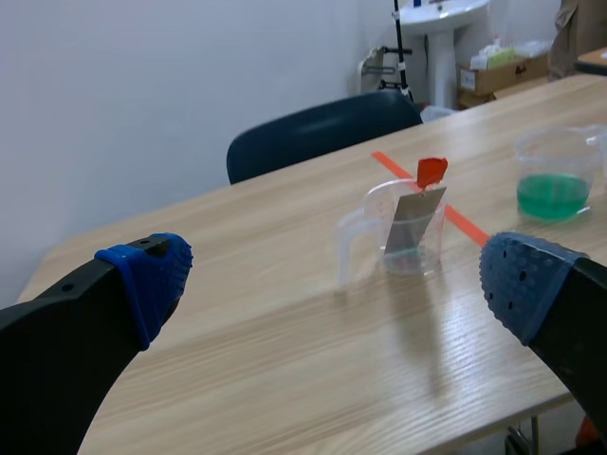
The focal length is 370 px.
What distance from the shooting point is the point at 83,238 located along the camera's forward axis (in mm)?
704

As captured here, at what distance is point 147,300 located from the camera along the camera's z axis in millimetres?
94

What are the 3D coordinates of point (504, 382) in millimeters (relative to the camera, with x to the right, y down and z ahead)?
(164, 123, 307)

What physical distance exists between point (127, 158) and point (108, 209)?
0.413 ft

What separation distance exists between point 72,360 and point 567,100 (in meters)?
0.915

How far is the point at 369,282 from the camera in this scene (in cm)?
44.0

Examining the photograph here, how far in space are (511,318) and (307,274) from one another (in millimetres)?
384

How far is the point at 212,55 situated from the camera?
109.1cm

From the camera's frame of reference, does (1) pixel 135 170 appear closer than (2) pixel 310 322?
No

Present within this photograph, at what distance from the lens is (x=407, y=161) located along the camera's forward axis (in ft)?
2.204

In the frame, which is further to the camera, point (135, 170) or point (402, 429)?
point (135, 170)

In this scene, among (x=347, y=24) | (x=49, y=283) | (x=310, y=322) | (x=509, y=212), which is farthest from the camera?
(x=347, y=24)

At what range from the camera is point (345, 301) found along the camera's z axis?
422 mm

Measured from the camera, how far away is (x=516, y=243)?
0.094 metres

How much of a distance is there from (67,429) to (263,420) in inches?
11.24

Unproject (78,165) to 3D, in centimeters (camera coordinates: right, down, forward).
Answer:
(-45.7, -13.9, 74.1)

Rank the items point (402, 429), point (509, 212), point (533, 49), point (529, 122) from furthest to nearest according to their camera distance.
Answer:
point (533, 49), point (529, 122), point (509, 212), point (402, 429)

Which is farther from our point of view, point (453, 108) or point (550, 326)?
point (453, 108)

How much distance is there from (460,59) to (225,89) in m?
1.977

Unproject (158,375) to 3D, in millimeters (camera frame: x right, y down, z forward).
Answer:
(-157, 150, 394)

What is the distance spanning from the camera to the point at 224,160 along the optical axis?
3.771 ft

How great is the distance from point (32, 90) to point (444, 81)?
2.442 meters

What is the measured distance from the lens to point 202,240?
60.5 centimetres
